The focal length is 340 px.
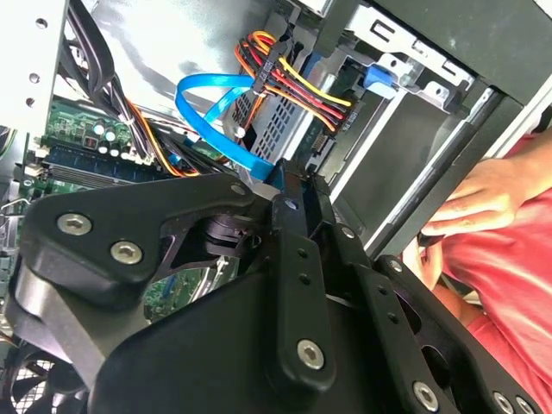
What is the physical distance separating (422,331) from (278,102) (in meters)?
0.170

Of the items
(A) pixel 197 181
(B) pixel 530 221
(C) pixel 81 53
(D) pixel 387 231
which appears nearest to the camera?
(A) pixel 197 181

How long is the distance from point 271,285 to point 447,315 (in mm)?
58

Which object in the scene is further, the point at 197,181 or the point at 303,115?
the point at 303,115

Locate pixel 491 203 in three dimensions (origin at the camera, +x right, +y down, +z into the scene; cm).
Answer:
(26.3, -0.3, 41.1)

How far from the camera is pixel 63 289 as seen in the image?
67mm

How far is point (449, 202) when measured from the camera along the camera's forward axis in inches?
16.75

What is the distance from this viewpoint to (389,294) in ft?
0.296

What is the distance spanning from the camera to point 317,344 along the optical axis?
0.215ft

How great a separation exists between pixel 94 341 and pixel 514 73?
21.2cm

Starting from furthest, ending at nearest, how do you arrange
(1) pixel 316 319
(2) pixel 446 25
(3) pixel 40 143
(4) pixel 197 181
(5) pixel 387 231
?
(3) pixel 40 143 → (5) pixel 387 231 → (2) pixel 446 25 → (4) pixel 197 181 → (1) pixel 316 319

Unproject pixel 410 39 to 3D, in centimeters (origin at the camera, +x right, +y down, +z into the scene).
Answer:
(6.1, -7.4, 15.2)

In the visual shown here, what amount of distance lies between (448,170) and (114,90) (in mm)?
212

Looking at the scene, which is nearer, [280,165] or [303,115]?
[280,165]

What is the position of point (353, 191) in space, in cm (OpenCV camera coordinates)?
(6.6, -1.2, 28.6)

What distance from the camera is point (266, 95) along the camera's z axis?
0.794 feet

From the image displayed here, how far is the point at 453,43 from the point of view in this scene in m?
0.154

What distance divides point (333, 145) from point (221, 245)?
10.7cm

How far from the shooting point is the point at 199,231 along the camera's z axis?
0.109m

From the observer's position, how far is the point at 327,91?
0.585ft

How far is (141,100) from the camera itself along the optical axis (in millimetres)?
297

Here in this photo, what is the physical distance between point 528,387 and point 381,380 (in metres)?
0.742

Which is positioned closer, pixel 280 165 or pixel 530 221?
pixel 280 165
